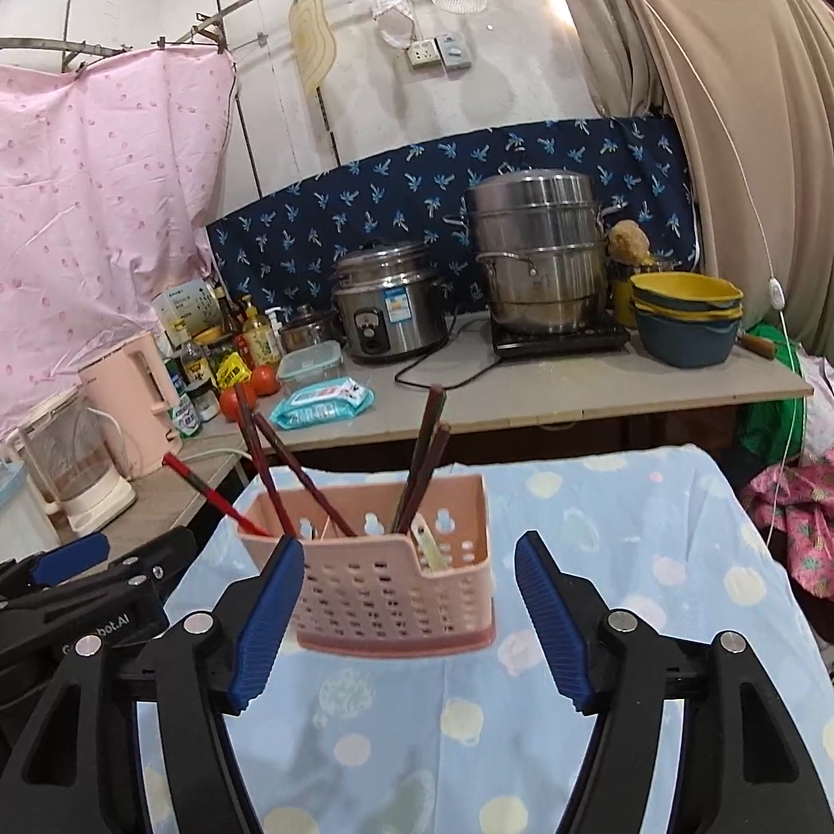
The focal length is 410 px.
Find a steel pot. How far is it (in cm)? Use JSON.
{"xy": [386, 291], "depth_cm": 82.8}
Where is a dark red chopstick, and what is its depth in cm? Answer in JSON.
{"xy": [171, 459], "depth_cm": 25.1}
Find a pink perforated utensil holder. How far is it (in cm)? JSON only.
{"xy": [368, 601], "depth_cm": 28.8}
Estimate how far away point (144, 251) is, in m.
0.850
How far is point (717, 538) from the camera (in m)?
0.332
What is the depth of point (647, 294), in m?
0.605
